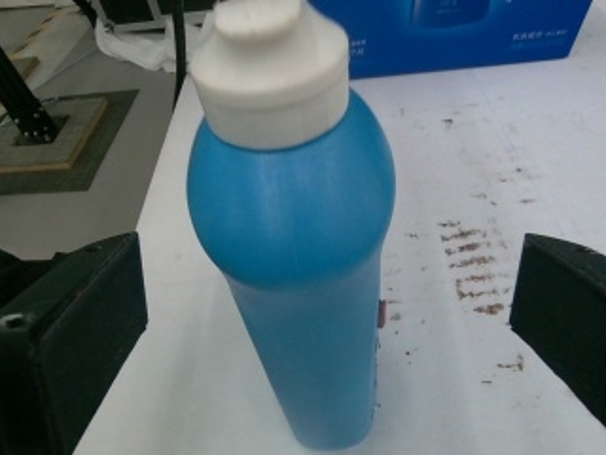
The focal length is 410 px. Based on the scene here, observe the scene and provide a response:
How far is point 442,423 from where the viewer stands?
206 millimetres

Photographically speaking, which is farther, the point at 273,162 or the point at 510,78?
the point at 510,78

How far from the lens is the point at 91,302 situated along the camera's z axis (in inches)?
2.75

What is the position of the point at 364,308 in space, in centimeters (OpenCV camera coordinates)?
(1.6, 2.1, 11.0)

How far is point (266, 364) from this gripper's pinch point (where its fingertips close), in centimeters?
4.6

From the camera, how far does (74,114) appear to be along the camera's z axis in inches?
64.08

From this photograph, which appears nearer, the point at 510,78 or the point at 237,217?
the point at 237,217

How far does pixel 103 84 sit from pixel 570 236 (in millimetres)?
1994

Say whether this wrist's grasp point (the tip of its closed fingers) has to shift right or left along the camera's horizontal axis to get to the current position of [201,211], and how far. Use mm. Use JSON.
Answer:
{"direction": "left", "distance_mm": 28}

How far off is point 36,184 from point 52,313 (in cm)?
163.7

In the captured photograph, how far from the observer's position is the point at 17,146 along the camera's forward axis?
152.5 cm

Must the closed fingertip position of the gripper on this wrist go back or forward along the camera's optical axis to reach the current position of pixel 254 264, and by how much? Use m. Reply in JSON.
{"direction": "back", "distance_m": 0.026}

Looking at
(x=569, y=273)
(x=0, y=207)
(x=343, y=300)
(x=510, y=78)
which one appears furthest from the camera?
(x=0, y=207)

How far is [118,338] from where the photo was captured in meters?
0.079

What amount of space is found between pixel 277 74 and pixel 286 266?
0.123ft

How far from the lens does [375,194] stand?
0.089 metres

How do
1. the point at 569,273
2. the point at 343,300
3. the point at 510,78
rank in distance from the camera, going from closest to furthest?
the point at 569,273
the point at 343,300
the point at 510,78

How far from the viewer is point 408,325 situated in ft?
0.791

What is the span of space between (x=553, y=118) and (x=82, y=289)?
38.3 centimetres

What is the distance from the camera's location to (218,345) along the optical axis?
0.244m

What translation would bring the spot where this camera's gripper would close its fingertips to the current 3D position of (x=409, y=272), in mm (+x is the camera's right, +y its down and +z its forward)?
(63, 22, 151)

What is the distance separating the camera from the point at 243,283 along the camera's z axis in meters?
0.092

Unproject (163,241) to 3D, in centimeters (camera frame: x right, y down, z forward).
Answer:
(-10.3, 1.1, 30.2)

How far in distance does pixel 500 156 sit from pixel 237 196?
29.5 centimetres

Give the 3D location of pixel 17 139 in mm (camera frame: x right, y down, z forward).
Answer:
(-1115, -345, 1562)

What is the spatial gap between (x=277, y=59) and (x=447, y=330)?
20.7 centimetres
